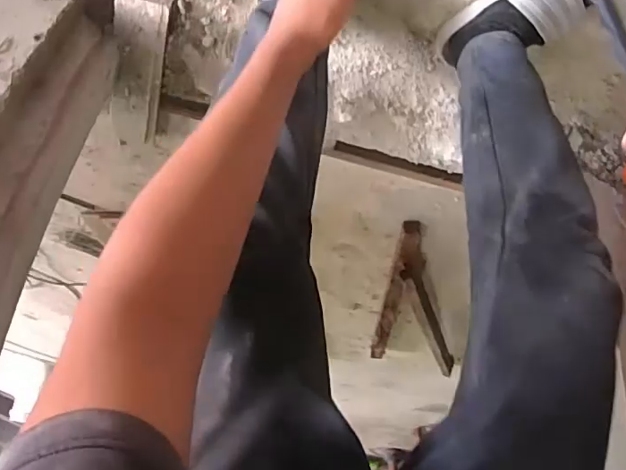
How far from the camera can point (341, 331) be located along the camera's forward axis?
179.6 centimetres

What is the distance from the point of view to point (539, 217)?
0.513 metres

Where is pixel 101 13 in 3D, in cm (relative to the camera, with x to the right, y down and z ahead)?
(-34.7, -34.2, 78.3)

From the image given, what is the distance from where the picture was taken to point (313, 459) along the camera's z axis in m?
0.415

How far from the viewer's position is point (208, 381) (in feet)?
1.341

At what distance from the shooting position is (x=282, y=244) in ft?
1.488

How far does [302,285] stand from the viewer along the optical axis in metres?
0.471

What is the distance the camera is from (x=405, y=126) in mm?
964

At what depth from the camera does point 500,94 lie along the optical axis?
0.619 meters

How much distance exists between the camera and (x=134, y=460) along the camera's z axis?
23.1cm
